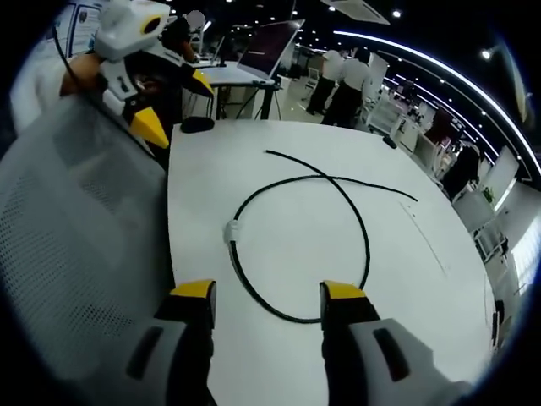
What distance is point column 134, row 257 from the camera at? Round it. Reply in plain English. Point column 134, row 257 is at a depth of 17 cm.
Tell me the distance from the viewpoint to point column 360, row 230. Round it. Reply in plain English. Point column 360, row 230 lies at roughly 32 cm from the camera.
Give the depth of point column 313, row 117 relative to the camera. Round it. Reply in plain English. The camera sees point column 313, row 117 at a depth of 315 cm.
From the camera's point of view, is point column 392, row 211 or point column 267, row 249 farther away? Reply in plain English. Ranking point column 267, row 249 and point column 392, row 211 by depth, the farther comes out as point column 392, row 211.
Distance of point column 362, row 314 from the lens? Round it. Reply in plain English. The range from the camera to point column 362, row 314 is 6 cm.
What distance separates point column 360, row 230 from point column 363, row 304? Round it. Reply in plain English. Point column 360, row 230 and point column 363, row 304 sit about 28 cm from each other.
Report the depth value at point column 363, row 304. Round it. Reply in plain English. Point column 363, row 304 has a depth from the camera of 7 cm.
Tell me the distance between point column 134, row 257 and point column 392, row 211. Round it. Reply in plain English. Taking depth into account, point column 134, row 257 and point column 392, row 211 are 55 cm apart.
